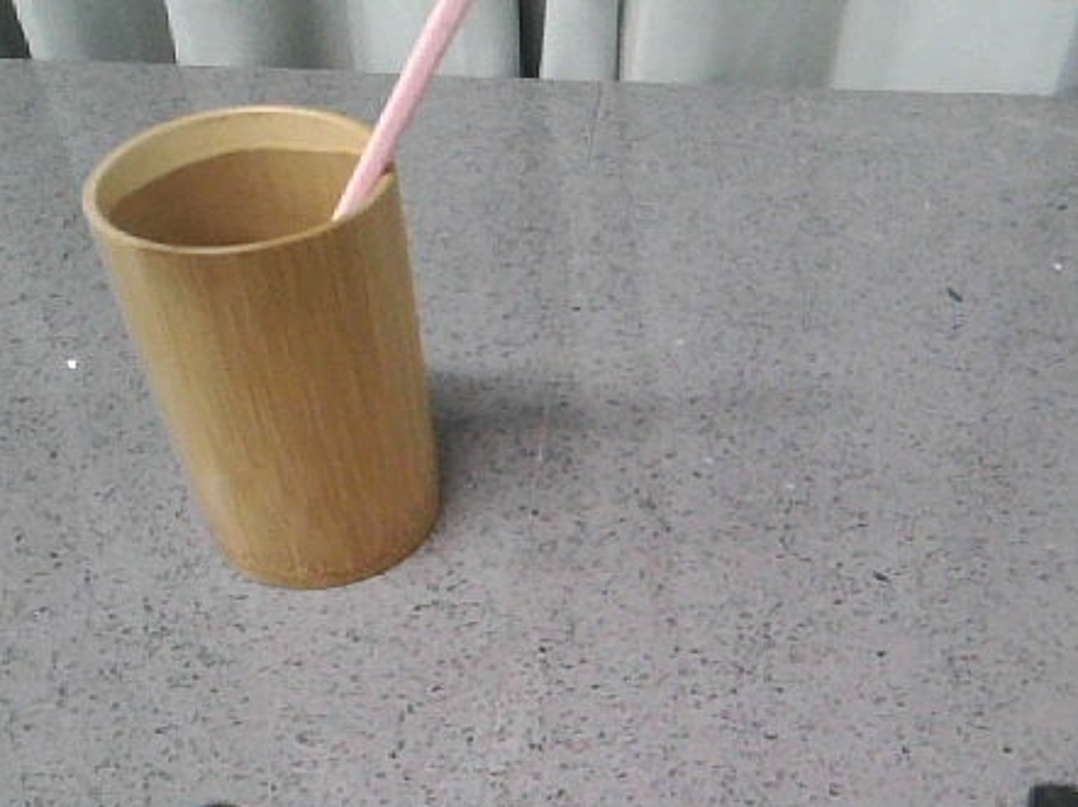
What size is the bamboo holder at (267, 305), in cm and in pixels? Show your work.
Real size ≈ 14.5 cm
Edges: (211, 112), (376, 571)
Apparent size = √((376 - 211)² + (571 - 112)²) = 488 px
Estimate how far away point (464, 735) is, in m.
0.357
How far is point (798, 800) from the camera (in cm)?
34.3
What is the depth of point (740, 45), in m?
0.653
